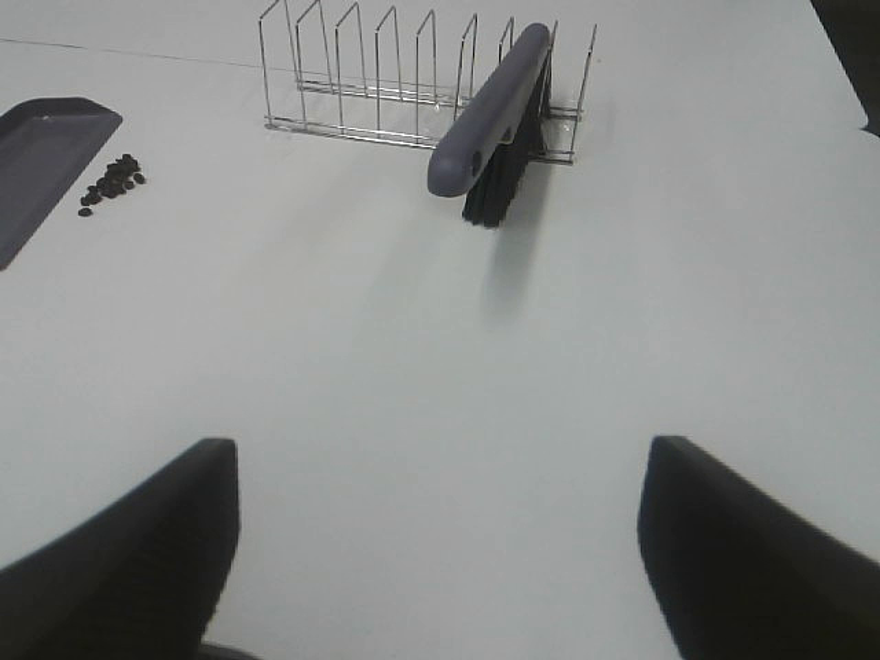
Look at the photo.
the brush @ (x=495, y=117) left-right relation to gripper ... right
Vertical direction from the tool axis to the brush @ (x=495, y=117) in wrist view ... up
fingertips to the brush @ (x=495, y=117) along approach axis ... 0.37 meters
